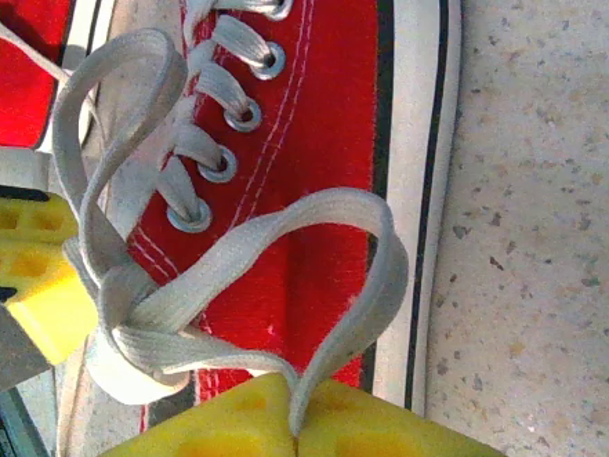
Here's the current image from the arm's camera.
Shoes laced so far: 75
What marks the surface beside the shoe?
Small dark and brown speckles

Checking: how far is pixel <194, 256> from the loose knot near <130, 308>? Roughly is fine.
Approximately 25 millimeters.

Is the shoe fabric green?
No, the shoe fabric is red.

Find the difference in distance from the camera, pixel <275, 272> versus pixel <232, 423>. Roughly is fine.
Approximately 56 millimeters.

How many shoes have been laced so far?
75 shoes

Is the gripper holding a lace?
Yes, it is.

Is the loose knot near <130, 308> further back in the scene than pixel <194, 256>? True or false?
False.

